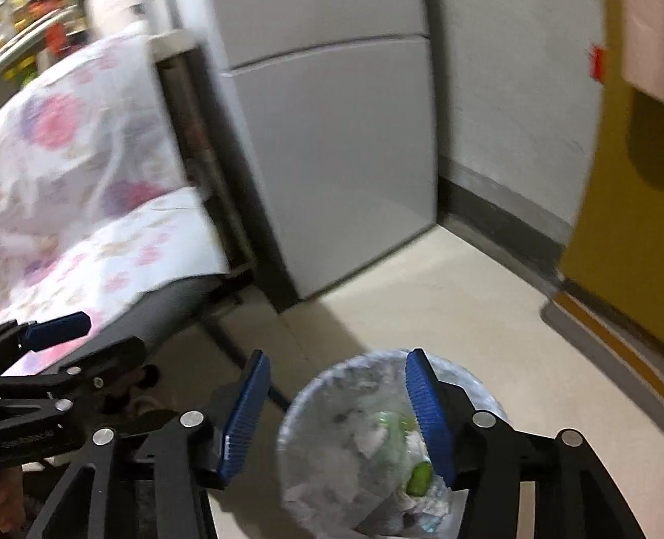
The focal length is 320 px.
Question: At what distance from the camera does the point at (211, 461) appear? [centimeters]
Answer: 6.3 cm

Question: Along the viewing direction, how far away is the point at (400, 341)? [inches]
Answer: 28.5 in

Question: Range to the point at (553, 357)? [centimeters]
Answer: 59.2 cm

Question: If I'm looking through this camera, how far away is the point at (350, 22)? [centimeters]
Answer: 49.9 cm

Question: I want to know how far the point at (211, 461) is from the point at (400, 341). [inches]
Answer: 27.5 in

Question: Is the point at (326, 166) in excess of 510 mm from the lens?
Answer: Yes

